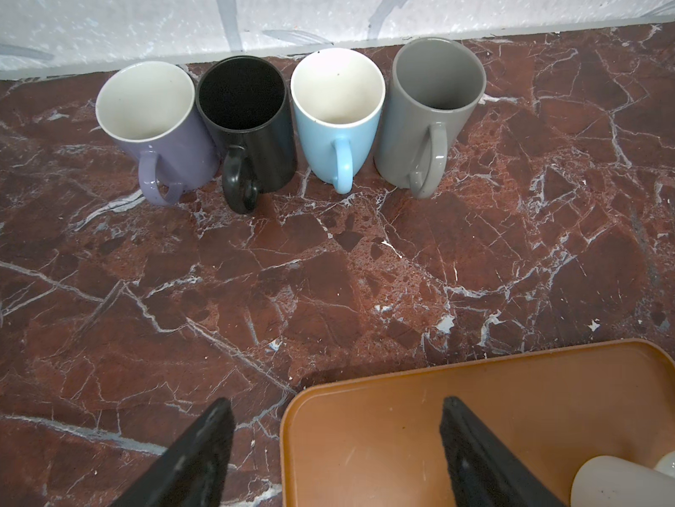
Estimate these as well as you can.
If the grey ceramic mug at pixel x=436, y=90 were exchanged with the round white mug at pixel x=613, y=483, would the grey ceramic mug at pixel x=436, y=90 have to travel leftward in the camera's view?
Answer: no
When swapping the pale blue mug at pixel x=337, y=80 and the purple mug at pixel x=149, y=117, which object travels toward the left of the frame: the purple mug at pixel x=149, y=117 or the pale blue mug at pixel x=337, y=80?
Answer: the pale blue mug
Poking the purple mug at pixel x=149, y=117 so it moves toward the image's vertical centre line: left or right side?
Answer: left
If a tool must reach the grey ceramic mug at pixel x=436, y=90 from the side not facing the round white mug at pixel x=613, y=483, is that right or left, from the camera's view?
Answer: left
